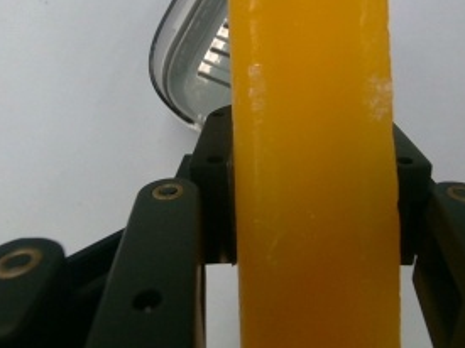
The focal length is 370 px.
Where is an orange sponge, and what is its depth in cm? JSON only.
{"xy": [315, 152], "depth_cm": 7.5}
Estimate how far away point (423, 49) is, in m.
0.24
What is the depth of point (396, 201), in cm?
7.6
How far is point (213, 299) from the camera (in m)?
0.23
